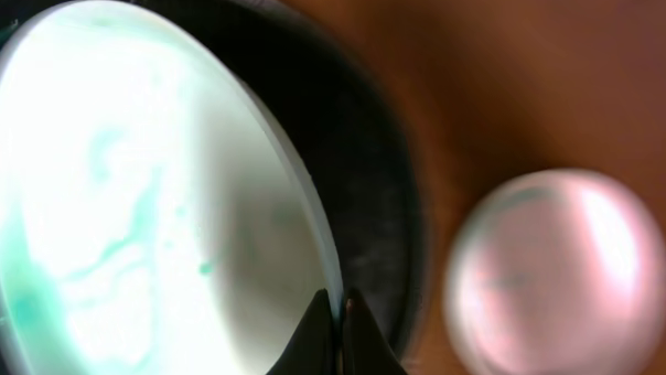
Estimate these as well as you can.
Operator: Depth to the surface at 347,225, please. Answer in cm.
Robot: That's 26.5 cm.
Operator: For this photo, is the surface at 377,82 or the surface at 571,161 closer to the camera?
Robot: The surface at 377,82.
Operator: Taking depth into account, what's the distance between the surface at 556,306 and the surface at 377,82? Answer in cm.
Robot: Roughly 24.8 cm in a straight line.
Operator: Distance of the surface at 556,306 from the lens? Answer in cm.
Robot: 31.1 cm or so.
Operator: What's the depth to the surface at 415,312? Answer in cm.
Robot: 28.4 cm from the camera.
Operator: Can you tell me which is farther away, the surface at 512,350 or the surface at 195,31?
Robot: The farther one is the surface at 512,350.
